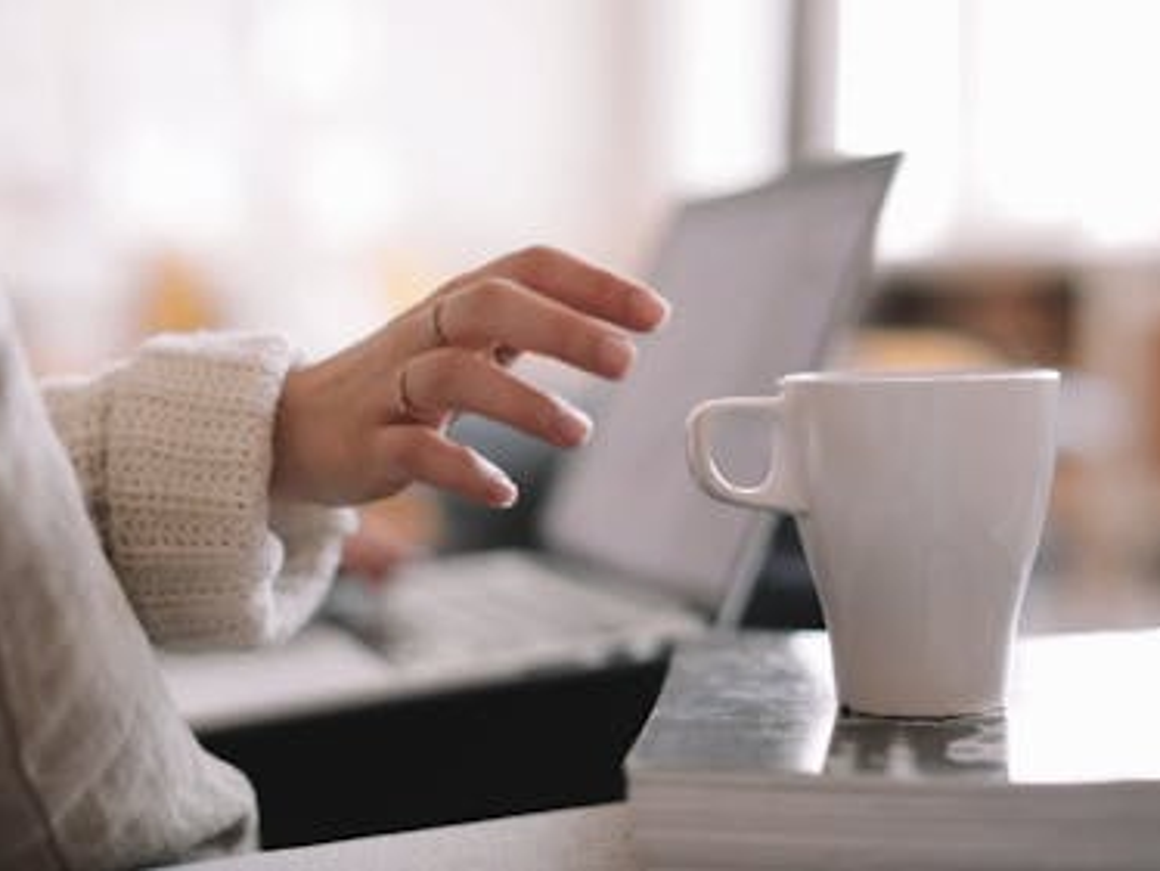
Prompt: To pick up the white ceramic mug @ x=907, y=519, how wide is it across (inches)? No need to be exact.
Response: About 4 in

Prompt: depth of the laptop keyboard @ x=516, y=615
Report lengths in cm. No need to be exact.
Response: About 105 cm

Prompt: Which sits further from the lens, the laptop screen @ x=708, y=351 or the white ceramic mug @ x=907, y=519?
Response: The laptop screen

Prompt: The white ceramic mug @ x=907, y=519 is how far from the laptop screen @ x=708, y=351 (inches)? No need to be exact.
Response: About 14 in

